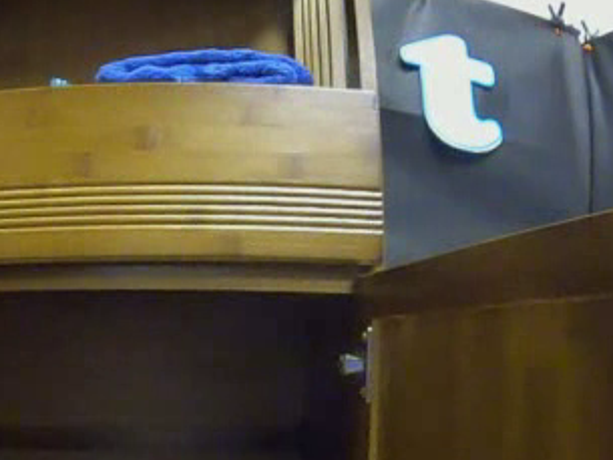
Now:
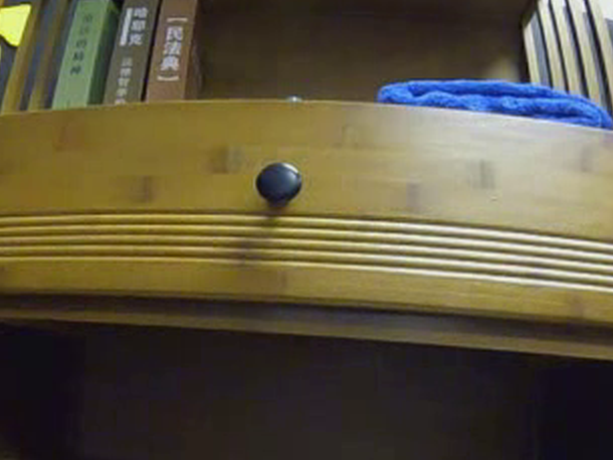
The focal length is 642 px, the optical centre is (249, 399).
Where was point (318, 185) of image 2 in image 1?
[4, 163]
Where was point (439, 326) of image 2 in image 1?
[112, 274]
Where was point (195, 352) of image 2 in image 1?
out of view
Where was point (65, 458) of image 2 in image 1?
out of view
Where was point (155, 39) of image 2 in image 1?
out of view
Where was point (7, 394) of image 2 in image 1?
out of view
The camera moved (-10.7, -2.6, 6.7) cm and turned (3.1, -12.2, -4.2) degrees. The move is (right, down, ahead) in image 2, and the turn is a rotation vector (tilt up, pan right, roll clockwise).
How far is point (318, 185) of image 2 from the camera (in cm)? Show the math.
Same point in image 1: (4, 163)
Lens distortion: too large to triangulate
Depth ≈ 36.3 cm
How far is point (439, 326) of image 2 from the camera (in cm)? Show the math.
Same point in image 1: (112, 274)
Lens distortion: too large to triangulate
Depth ≈ 36.6 cm
